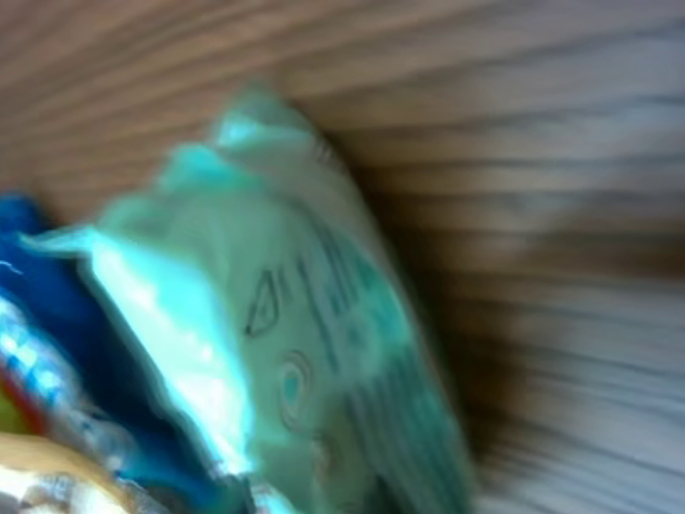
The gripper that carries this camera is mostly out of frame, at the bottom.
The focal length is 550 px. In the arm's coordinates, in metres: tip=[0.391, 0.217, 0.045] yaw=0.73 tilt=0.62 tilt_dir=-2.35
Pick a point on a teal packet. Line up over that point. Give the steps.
Teal packet: at (239, 271)
Where the gripper would land: (303, 502)
Gap right in the image ≈ -0.017 m
Gap up in the image ≈ 0.037 m
Image right, in the arm's axes = (cos(yaw), sin(yaw)) = (cos(0.73), sin(0.73)) = (0.745, 0.667)
Image up, in the arm's axes = (-sin(yaw), cos(yaw)) = (-0.667, 0.745)
Move = gap right × image right + gap up × image up = -0.017 × (0.745, 0.667) + 0.037 × (-0.667, 0.745) = (-0.037, 0.016) m
New position = tip + move = (0.391, 0.217) + (-0.037, 0.016) = (0.354, 0.233) m
Distance to move = √((-0.037)² + 0.016²) = 0.040 m
Lined up before moving (within 0.02 m)? 0.040 ≥ 0.02, so no
